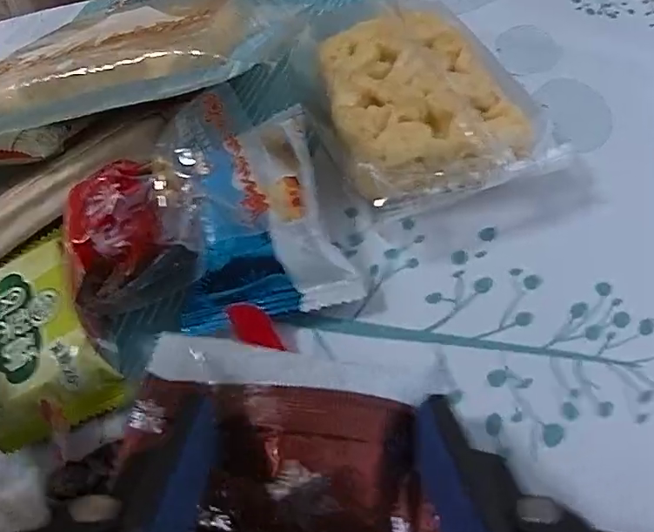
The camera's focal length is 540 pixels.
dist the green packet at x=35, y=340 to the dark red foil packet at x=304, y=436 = 3.6 inches
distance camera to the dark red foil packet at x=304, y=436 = 4.5 inches
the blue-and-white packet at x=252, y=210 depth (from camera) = 5.9 inches
